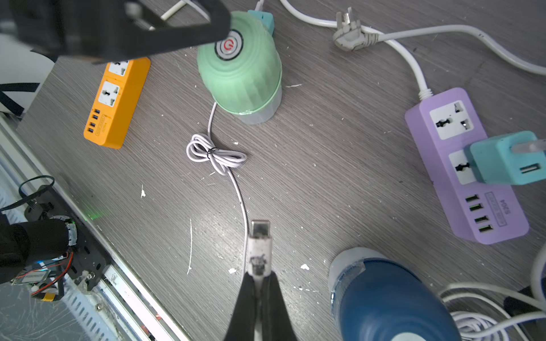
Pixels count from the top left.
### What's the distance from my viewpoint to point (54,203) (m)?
0.345 m

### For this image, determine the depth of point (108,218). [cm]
33.3 cm

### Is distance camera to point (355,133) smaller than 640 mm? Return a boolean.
True

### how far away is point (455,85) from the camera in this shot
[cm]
23.7 cm

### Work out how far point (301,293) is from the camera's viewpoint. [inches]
10.2 in

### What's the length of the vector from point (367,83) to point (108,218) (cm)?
45.8 cm

